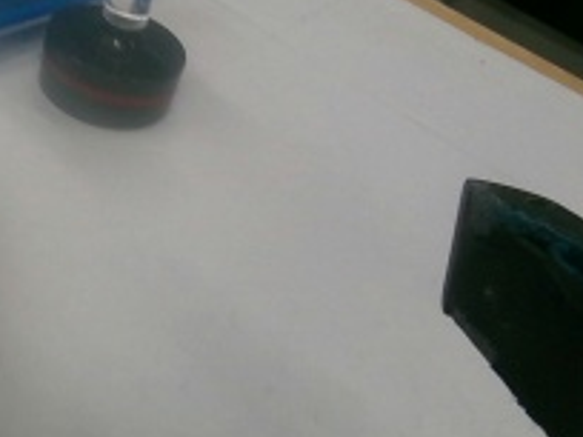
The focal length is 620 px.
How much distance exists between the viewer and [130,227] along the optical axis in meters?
0.19

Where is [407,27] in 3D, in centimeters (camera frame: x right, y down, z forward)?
(7.0, -12.0, 40.4)

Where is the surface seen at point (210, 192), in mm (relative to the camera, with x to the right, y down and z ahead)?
(-29, -9, 216)

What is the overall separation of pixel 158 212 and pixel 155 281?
28 mm

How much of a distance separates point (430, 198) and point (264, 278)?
10.2 centimetres

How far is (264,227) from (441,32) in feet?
0.84

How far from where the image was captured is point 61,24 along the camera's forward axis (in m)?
0.21

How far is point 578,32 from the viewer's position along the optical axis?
1.61 meters

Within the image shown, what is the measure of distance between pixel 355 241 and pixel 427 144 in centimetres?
9.4

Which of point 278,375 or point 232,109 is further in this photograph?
point 232,109

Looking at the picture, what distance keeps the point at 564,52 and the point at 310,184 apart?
1.59 metres

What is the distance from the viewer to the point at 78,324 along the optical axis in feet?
0.52

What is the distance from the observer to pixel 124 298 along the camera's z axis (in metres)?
0.17

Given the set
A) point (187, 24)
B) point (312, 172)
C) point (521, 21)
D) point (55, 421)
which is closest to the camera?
point (55, 421)

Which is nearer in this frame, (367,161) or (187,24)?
(367,161)

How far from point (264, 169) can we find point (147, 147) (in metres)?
0.05

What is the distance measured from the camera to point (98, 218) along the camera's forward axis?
185 millimetres

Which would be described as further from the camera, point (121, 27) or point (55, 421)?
point (121, 27)

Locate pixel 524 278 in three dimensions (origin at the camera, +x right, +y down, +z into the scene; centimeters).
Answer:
(2.9, 0.8, 8.8)

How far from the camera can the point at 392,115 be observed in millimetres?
312

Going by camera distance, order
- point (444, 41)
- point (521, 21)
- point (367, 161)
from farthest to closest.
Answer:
point (521, 21) > point (444, 41) > point (367, 161)

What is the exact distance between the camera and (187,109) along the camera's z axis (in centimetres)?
24.5

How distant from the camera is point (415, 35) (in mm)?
399
